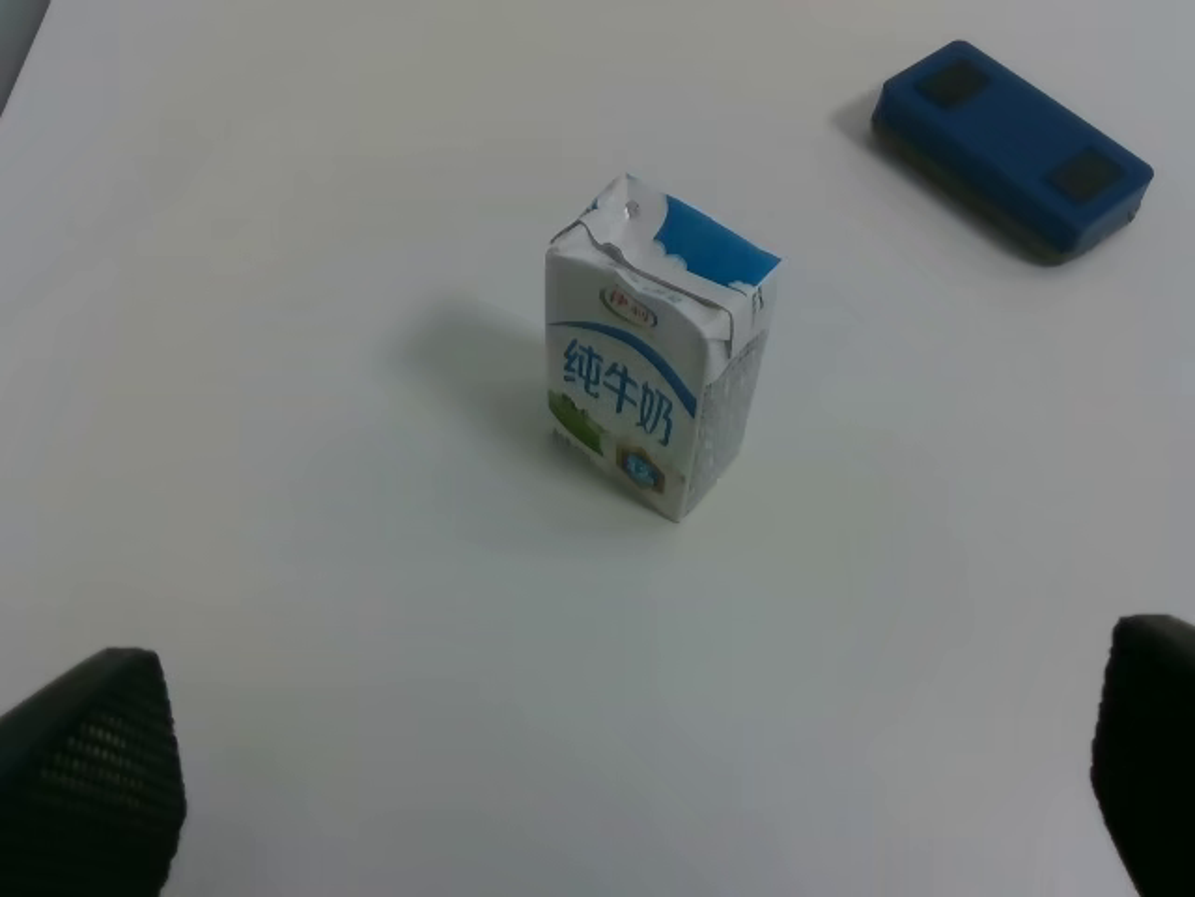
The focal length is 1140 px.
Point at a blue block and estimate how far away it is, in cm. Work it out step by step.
Location: (1012, 152)
Edges: (891, 77), (1117, 229)
Apparent span = sqrt((1117 - 891)^2 + (229 - 77)^2) = 272 px
True span: about 11.7 cm
Distance from the camera = focal length * true span / apparent span = 1140 * 11.7 / 272 = 49.0 cm
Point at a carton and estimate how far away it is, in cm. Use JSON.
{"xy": [654, 374], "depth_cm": 36.2}
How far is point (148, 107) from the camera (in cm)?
52.2
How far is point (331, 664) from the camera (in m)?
0.379
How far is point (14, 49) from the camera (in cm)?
56.5
